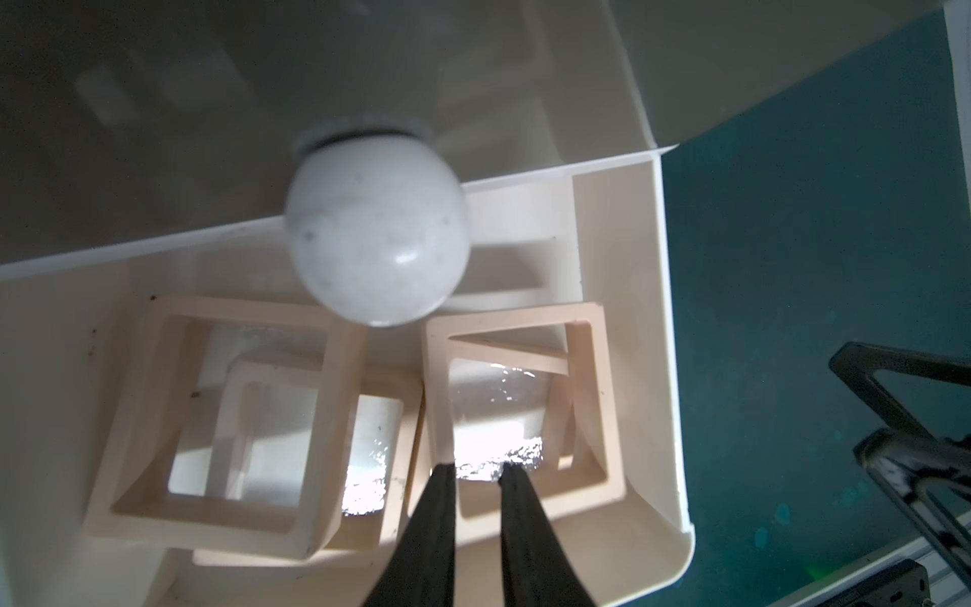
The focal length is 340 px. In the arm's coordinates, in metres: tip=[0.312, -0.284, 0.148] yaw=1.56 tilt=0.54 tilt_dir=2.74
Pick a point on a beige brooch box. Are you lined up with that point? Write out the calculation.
Beige brooch box: pixel (515, 321)
Where the gripper would land: (452, 419)
Offset right in the picture ≈ 0.019 m
Offset up in the picture ≈ 0.043 m
Picture right, in the arm's axes = (cos(yaw), sin(yaw)) = (cos(1.56), sin(1.56)) = (0.011, 1.000)
Picture up, in the arm's axes = (-sin(yaw), cos(yaw)) = (-1.000, 0.011)
Move = offset right · picture right + offset up · picture up = 0.019 · (0.011, 1.000) + 0.043 · (-1.000, 0.011) = (-0.043, 0.019) m
New position = tip + move = (0.312, -0.284) + (-0.043, 0.019) = (0.269, -0.265) m
Distance to move = √((-0.043)² + 0.019²) = 0.047 m
Lined up (within 0.02 m)? 0.047 ≥ 0.02, so no
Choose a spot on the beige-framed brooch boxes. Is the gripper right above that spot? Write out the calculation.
Beige-framed brooch boxes: pixel (247, 313)
Where the gripper would land: (452, 419)
Offset right in the picture ≈ -0.073 m
Offset up in the picture ≈ 0.046 m
Picture right, in the arm's axes = (cos(yaw), sin(yaw)) = (cos(1.56), sin(1.56)) = (0.011, 1.000)
Picture up, in the arm's axes = (-sin(yaw), cos(yaw)) = (-1.000, 0.011)
Move = offset right · picture right + offset up · picture up = -0.073 · (0.011, 1.000) + 0.046 · (-1.000, 0.011) = (-0.047, -0.072) m
New position = tip + move = (0.312, -0.284) + (-0.047, -0.072) = (0.265, -0.356) m
Distance to move = √((-0.047)² + (-0.072)²) = 0.086 m
Lined up (within 0.02 m)? 0.086 ≥ 0.02, so no
